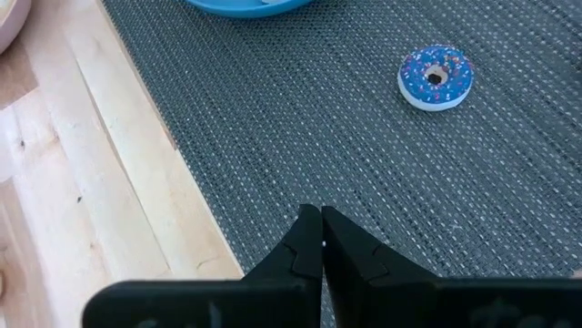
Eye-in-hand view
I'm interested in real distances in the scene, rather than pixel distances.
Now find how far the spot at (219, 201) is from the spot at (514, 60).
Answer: 243 mm
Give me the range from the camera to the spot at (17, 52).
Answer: 297 mm
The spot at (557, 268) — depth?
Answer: 181 mm
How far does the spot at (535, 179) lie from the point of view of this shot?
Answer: 196 mm
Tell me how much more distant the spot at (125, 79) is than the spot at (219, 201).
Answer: 43 mm
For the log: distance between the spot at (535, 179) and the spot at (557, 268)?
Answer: 56 mm
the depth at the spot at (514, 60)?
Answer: 217 mm
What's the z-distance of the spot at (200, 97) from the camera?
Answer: 249 mm
